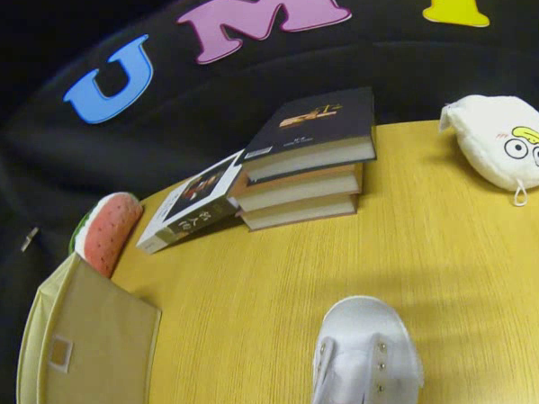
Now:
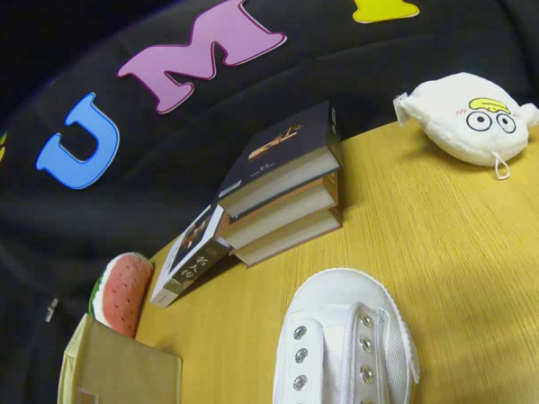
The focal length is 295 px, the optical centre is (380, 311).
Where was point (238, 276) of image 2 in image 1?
[237, 238]
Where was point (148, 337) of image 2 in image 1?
[126, 282]
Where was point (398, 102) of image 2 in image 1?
[446, 110]
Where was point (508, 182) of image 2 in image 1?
[522, 209]
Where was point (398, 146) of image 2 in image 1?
[425, 146]
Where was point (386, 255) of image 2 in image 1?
[396, 251]
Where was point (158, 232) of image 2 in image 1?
[158, 177]
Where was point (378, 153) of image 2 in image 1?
[403, 148]
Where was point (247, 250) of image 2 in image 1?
[255, 215]
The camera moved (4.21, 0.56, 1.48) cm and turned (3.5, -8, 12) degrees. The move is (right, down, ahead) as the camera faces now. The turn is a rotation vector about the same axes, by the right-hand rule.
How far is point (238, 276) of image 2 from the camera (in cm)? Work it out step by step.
Same point in image 1: (237, 238)
Lens distortion: too large to triangulate
Depth by eye ~ 41.3 cm
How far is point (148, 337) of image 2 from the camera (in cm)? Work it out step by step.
Same point in image 1: (126, 282)
Lens distortion: too large to triangulate
Depth by eye ~ 48.1 cm
